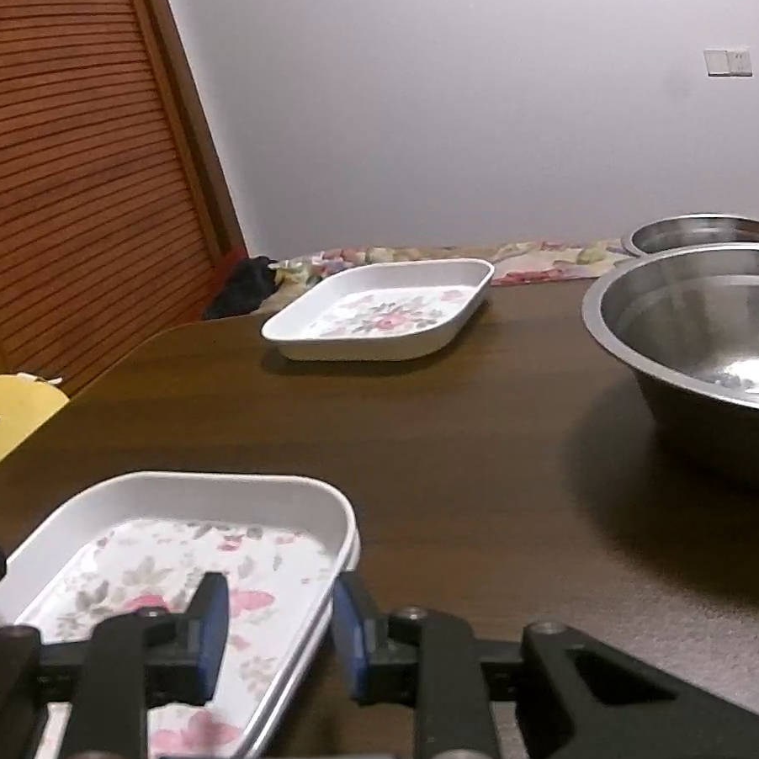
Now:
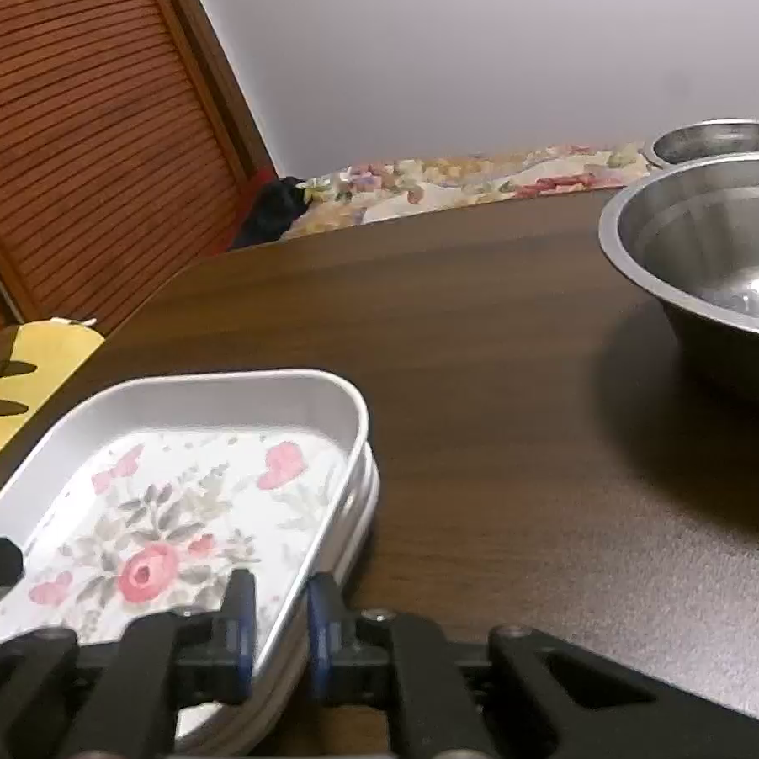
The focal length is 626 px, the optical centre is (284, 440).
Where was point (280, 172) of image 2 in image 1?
[253, 253]
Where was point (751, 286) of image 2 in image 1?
[724, 370]
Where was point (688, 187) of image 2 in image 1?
[669, 273]
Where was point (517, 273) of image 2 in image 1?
[495, 355]
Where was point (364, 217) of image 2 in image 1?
hidden
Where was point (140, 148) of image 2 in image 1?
[121, 212]
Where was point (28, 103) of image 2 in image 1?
[18, 153]
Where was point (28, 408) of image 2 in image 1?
out of view
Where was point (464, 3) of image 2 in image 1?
[449, 95]
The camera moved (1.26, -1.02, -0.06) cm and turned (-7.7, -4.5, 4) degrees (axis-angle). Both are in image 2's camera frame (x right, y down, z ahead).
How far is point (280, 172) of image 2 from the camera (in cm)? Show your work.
Match in image 1: (253, 253)
Lens distortion: too large to triangulate
Depth by eye ≈ 241.6 cm
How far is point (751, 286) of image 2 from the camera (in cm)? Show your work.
Match in image 1: (724, 370)
Lens distortion: too large to triangulate
Depth by eye ≈ 23.0 cm
